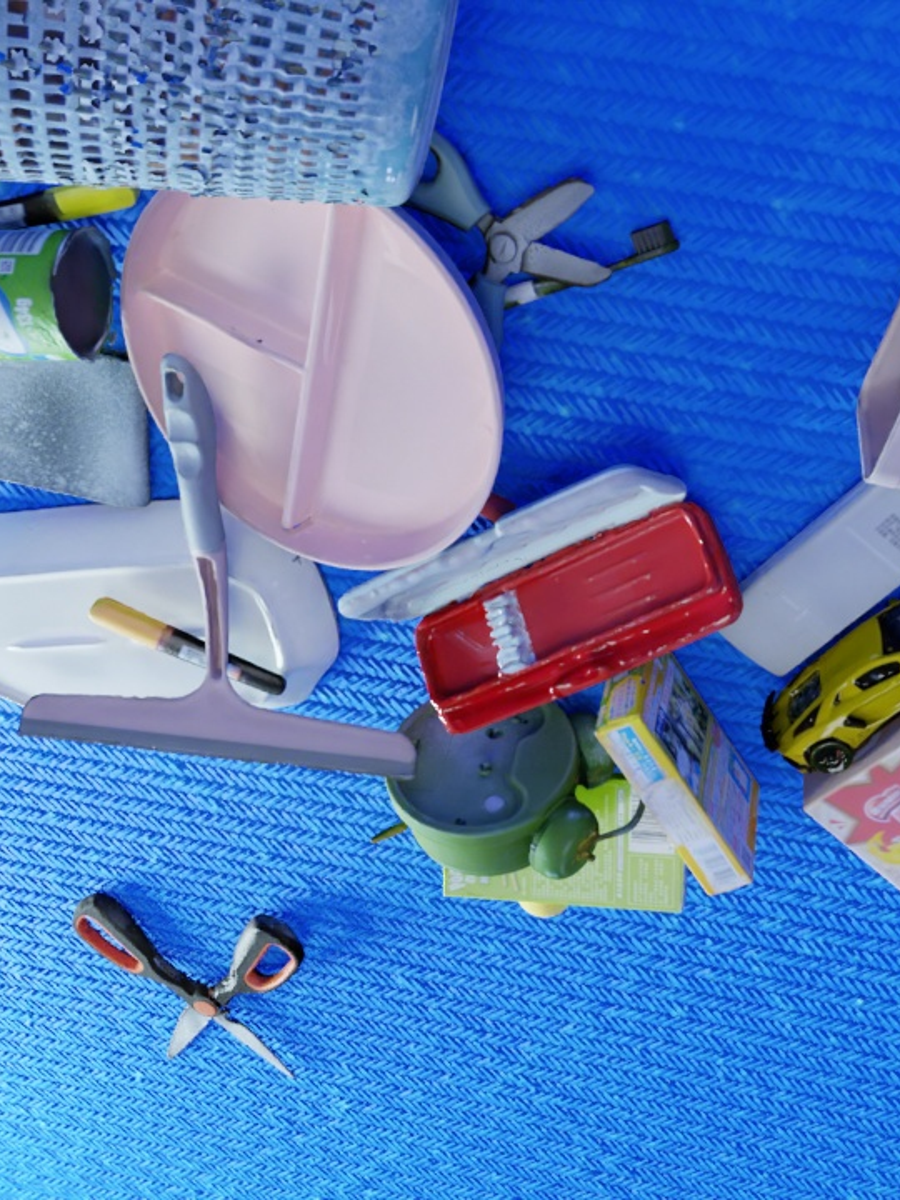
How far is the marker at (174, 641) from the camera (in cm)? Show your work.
Edges: (91, 606), (283, 693)
Physical span across the view ≈ 12.6 cm
Apparent span = √((283 − 91)² + (693 − 606)²) = 211 px
Focal length ≈ 1530 px
Depth = focal length × physical span ÷ apparent span = 1530 × 12.6 ÷ 211 = 91.4 cm
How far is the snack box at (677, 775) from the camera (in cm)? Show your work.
Edges: (616, 678), (750, 884)
Physical span across the view ≈ 14.4 cm
Apparent span = √((750 − 616)² + (884 − 678)²) = 246 px
Depth = focal length × physical span ÷ apparent span = 1530 × 14.4 ÷ 246 = 89.6 cm
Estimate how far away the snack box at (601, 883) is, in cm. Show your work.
Edges: (441, 874), (687, 868)
Physical span across the view ≈ 15.7 cm
Apparent span = √((687 − 441)² + (874 − 868)²) = 246 px
Depth = focal length × physical span ÷ apparent span = 1530 × 15.7 ÷ 246 = 97.6 cm
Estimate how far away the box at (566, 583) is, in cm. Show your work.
Edges: (420, 660), (714, 527)
Physical span across the view ≈ 17.8 cm
Apparent span = √((714 − 420)² + (660 − 527)²) = 323 px
Depth = focal length × physical span ÷ apparent span = 1530 × 17.8 ÷ 323 = 84.3 cm
